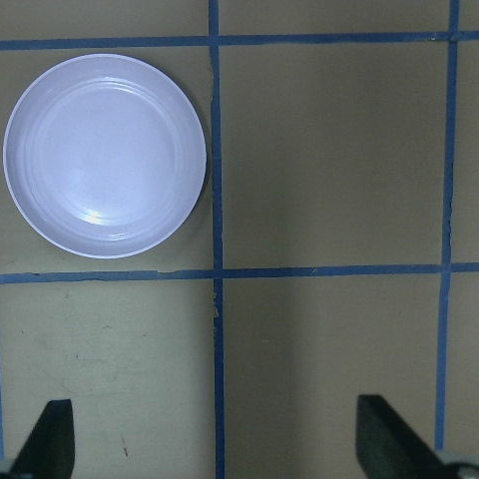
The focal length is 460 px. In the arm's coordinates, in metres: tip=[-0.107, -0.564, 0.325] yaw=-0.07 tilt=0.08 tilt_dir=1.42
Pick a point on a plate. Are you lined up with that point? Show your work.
Plate: at (106, 154)
Where the gripper would land: (188, 283)
Error right in the image: about -0.084 m
Error up in the image: about 0.137 m
Image right, in the arm's axes = (cos(yaw), sin(yaw)) = (cos(-0.07), sin(-0.07)) = (0.998, -0.070)
Image up, in the arm's axes = (-sin(yaw), cos(yaw)) = (0.070, 0.998)
Move = error right * image right + error up * image up = -0.084 * (0.998, -0.070) + 0.137 * (0.070, 0.998) = (-0.074, 0.143) m
New position = tip + move = (-0.107, -0.564) + (-0.074, 0.143) = (-0.181, -0.421) m
Length of the move = sqrt((-0.074)^2 + 0.143^2) = 0.161 m
Lined up (within 0.02 m)? 0.161 >= 0.02, so no
